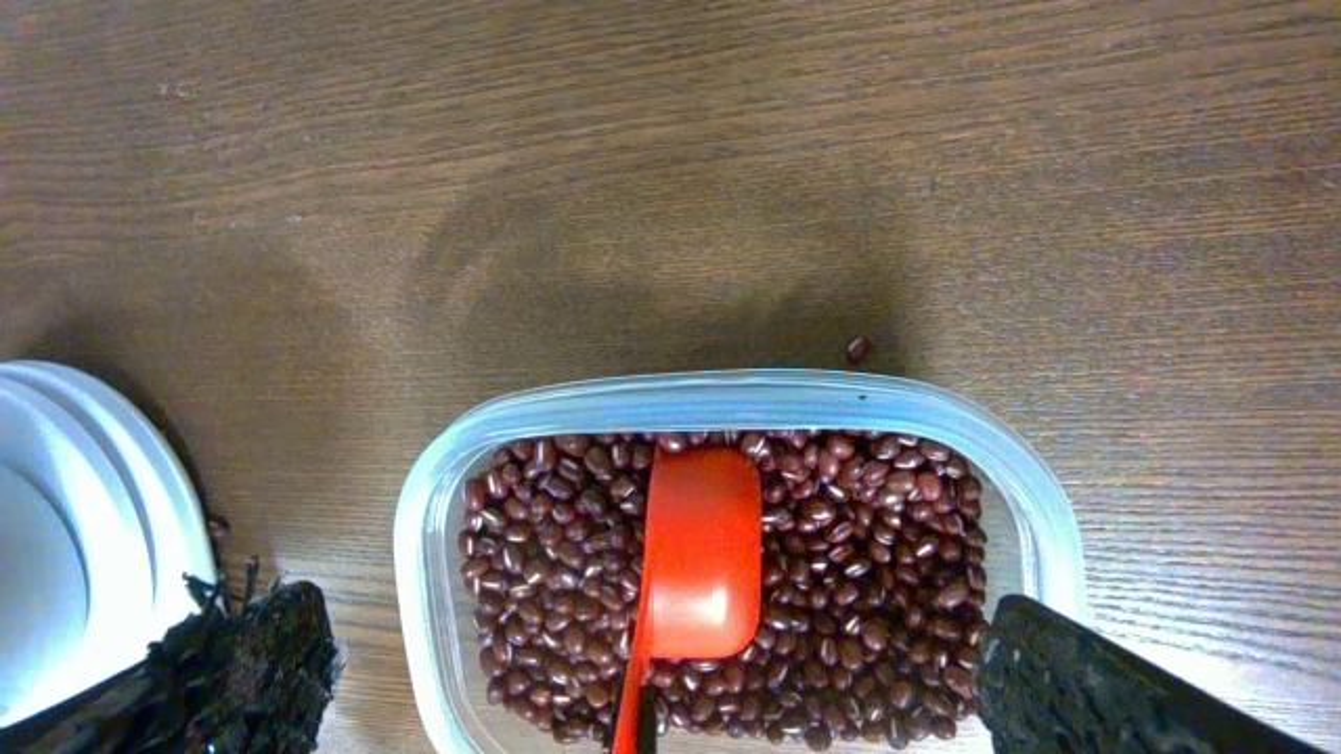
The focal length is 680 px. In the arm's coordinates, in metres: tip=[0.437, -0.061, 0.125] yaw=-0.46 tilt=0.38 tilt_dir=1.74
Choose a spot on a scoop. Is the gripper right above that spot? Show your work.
Scoop: pixel (705, 499)
Going straight down, the gripper lands at: (734, 483)
Error right in the picture ~ -0.005 m
Error up in the picture ~ -0.003 m
Picture right, in the arm's axes = (cos(yaw), sin(yaw)) = (cos(-0.46), sin(-0.46)) = (0.896, -0.444)
Picture up, in the arm's axes = (-sin(yaw), cos(yaw)) = (0.444, 0.896)
Move = error right * picture right + error up * picture up = -0.005 * (0.896, -0.444) + (-0.003) * (0.444, 0.896) = (-0.006, 0.000) m
Goal = tip + move = (0.437, -0.061) + (-0.006, 0.000) = (0.431, -0.061) m
Length of the move = sqrt((-0.006)**2 + 0.000**2) = 0.006 m
Lined up (within 0.02 m)? 0.006 < 0.02, so yes
